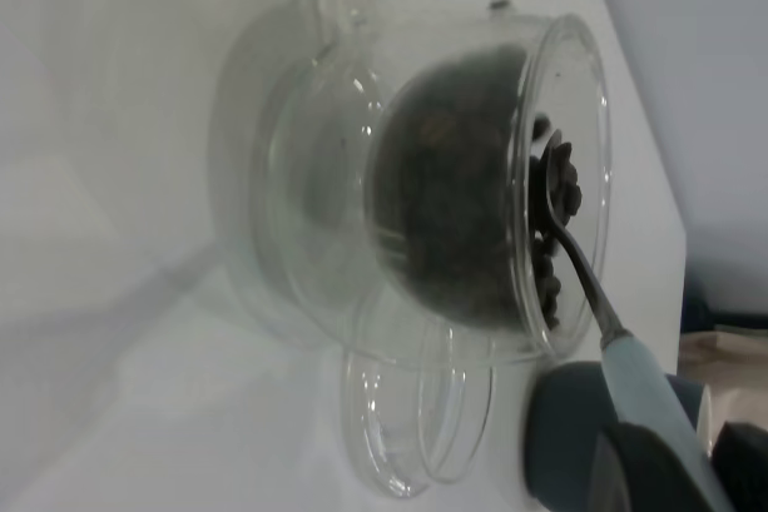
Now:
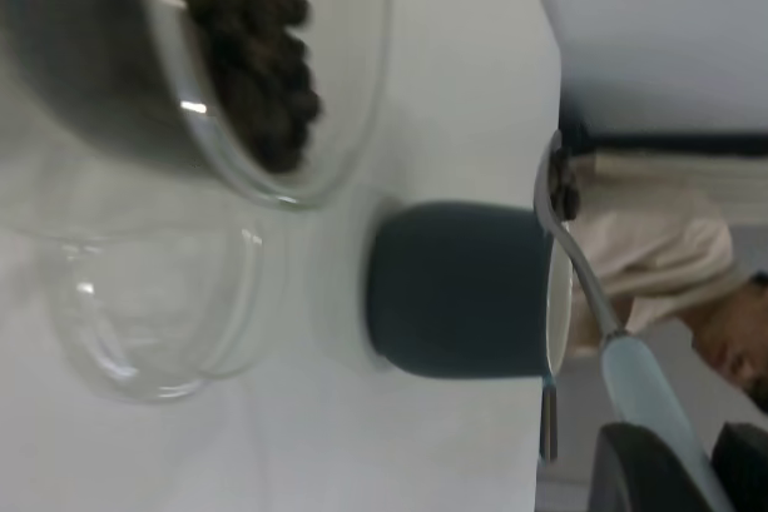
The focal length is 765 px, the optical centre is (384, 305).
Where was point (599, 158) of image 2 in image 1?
[720, 335]
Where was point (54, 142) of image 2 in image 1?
[361, 295]
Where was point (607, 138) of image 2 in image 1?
[727, 316]
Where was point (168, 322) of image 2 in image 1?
[402, 435]
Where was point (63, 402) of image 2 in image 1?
[340, 485]
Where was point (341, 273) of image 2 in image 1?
[510, 414]
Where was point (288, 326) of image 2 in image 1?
[472, 453]
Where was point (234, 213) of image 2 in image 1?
[449, 355]
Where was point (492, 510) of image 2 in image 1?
out of view
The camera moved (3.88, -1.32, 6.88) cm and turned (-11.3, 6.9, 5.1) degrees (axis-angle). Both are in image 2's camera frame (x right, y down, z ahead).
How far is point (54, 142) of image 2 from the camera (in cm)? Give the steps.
Match in image 1: (361, 295)
Lens distortion: small
Without the rotation = (361, 295) rotated by (11.3, -6.9, -5.1) degrees = (259, 147)
Disparity in x = 259 − 54 = 205 px
Pixels from centre = 259 − 384 = -125 px
Depth = (focal length × move right − pixels from centre × move ahead) / disparity = (765 × 3.88 − (-125) × 6.88) / 205 = (2968.2 − (-860)) / 205 = 3828.2 / 205 = 18.7 cm
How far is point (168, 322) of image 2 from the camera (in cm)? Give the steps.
Match in image 1: (402, 435)
Lens distortion: small
Without the rotation = (402, 435) rotated by (11.3, -6.9, -5.1) degrees = (315, 285)
Disparity in x = 315 − 168 = 147 px
Pixels from centre = 315 − 384 = -69 px
Depth = (focal length × move right − pixels from centre × move ahead) / disparity = (765 × 3.88 − (-69) × 6.88) / 147 = (2968.2 − (-474.72)) / 147 = 3442.92 / 147 = 23.4 cm
